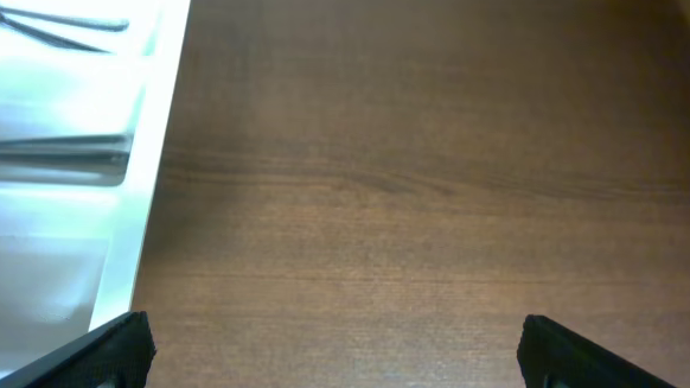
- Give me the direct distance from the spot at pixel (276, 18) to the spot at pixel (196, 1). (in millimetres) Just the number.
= 78
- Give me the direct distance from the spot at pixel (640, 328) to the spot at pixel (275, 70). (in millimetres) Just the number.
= 376
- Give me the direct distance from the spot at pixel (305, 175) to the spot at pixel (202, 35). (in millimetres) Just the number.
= 167
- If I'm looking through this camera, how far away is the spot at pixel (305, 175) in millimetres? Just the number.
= 311
